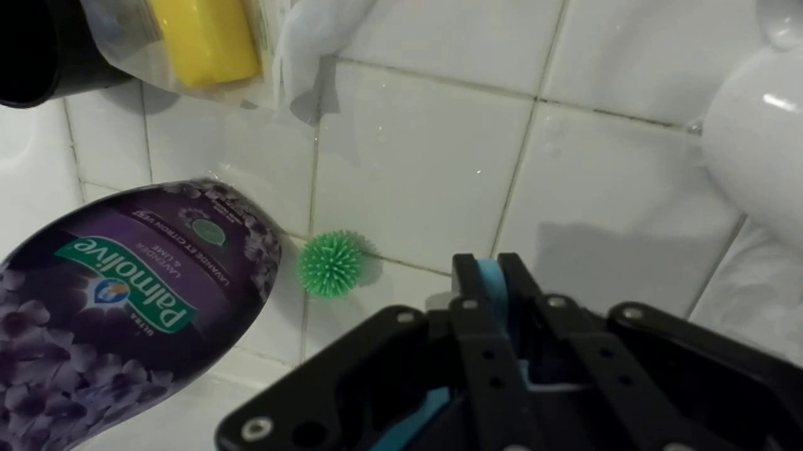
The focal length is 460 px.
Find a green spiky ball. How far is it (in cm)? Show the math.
Location: (332, 264)
Edges: (330, 232), (330, 298)
Size in pixels = 298 − 232 = 66 px
Actual size ≈ 3.8 cm
Distance from the camera = focal length × actual size ÷ size in pixels = 460 × 3.8 ÷ 66 = 26.5 cm
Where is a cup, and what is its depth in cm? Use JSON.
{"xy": [25, 50], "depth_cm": 23.7}
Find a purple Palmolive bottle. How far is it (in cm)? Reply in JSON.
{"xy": [126, 294], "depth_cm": 20.0}
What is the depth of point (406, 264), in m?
0.284
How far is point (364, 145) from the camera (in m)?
0.256
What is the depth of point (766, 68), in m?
0.191
